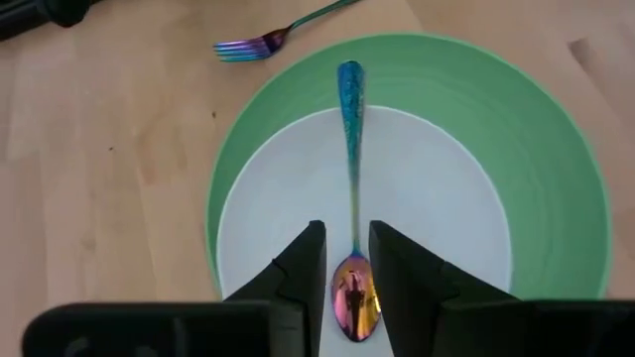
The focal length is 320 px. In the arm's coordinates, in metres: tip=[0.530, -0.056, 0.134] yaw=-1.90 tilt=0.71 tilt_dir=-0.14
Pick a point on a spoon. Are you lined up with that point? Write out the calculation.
Spoon: at (351, 149)
Where the gripper would land if lowered vertically: (362, 266)
Error right in the picture ≈ -0.003 m
Error up in the picture ≈ 0.070 m
Picture right, in the arm's axes = (cos(yaw), sin(yaw)) = (cos(-1.90), sin(-1.90)) = (-0.323, -0.946)
Picture up, in the arm's axes = (-sin(yaw), cos(yaw)) = (0.946, -0.323)
Move = error right × picture right + error up × picture up = -0.003 × (-0.323, -0.946) + 0.070 × (0.946, -0.323) = (0.067, -0.020) m
Target = tip + move = (0.530, -0.056) + (0.067, -0.020) = (0.597, -0.076) m
Length of the move = √(0.067² + (-0.020)²) = 0.070 m
Lined up (within 0.02 m)? 0.070 ≥ 0.02, so no
